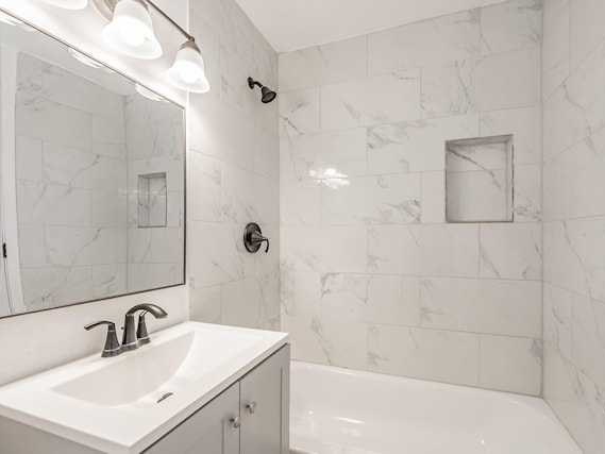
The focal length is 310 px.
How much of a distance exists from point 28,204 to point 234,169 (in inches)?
39.9

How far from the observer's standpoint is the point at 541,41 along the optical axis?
5.52 feet

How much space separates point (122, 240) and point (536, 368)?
2.16 m

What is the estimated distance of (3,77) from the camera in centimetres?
81

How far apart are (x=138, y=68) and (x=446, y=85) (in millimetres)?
1658

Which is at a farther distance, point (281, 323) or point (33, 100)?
point (281, 323)

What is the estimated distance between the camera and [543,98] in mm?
1661

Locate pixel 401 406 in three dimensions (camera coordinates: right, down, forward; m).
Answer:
(0.61, 1.10, 1.89)

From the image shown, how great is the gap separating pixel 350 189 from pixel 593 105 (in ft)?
4.01

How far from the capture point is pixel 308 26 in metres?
1.98

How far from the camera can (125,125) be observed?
45.5 inches

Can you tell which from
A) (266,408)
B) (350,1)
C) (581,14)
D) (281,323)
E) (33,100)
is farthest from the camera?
(281,323)

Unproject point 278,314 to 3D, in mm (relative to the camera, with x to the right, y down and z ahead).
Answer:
(-176, 629, 2230)

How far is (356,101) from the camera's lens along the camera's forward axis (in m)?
2.07

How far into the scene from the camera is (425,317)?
6.23ft

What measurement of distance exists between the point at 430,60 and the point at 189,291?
192 centimetres

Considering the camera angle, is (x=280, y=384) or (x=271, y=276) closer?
(x=280, y=384)

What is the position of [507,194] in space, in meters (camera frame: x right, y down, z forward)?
(1.19, -0.19, 1.78)

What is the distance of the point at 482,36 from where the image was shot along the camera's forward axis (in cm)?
179

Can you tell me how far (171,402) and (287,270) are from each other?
1.55 meters

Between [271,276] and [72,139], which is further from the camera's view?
[271,276]

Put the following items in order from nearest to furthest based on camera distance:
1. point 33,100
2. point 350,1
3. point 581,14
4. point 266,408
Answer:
1. point 33,100
2. point 266,408
3. point 581,14
4. point 350,1

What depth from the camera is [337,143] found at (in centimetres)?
212
